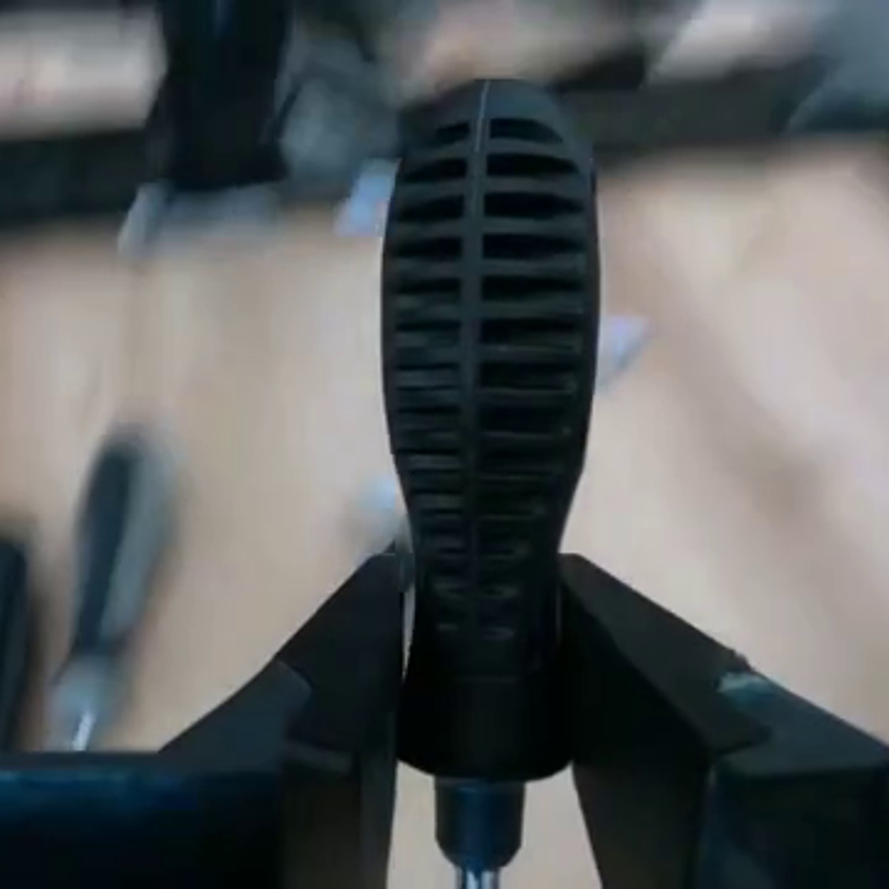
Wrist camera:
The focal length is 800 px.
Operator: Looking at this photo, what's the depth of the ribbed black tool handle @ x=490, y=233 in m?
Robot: 0.083
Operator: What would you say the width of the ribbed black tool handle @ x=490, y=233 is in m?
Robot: 0.021
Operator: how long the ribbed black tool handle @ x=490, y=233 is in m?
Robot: 0.076
